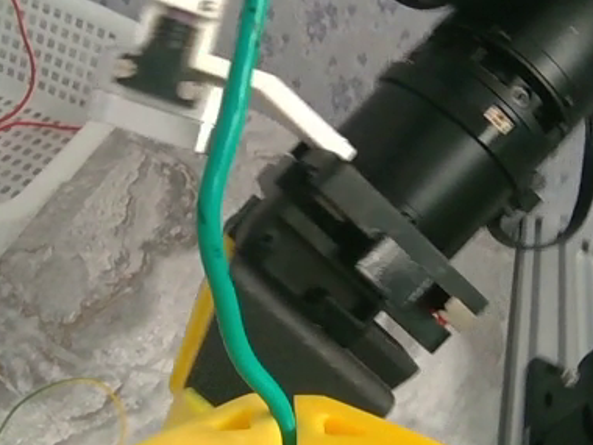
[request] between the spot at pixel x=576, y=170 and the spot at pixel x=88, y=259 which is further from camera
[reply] The spot at pixel x=576, y=170
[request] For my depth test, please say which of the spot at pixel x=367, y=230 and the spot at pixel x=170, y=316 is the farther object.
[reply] The spot at pixel x=170, y=316
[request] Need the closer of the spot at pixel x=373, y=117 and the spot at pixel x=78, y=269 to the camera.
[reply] The spot at pixel x=373, y=117
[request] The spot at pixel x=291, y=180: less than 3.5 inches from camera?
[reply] No
